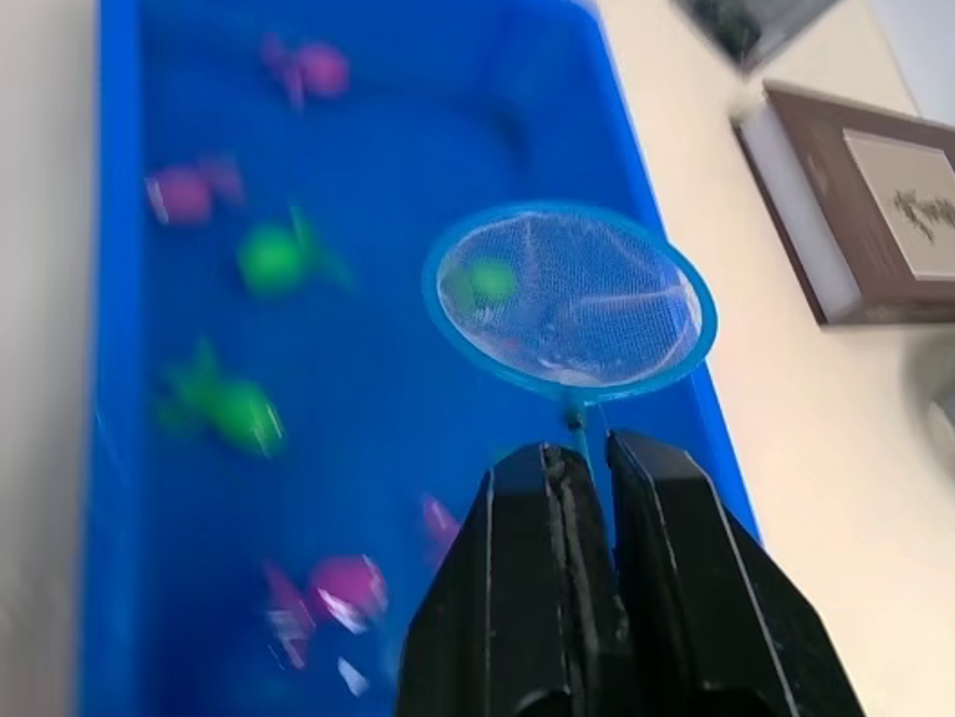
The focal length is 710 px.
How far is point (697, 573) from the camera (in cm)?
6.5
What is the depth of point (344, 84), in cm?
30.5
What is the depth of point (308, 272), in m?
0.26
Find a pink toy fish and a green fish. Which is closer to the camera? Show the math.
Pink toy fish: at (315, 69), depth ≈ 29.2 cm
Green fish: at (232, 408), depth ≈ 23.0 cm
Compare the depths: 23.0 < 29.2
Closer to the camera: green fish
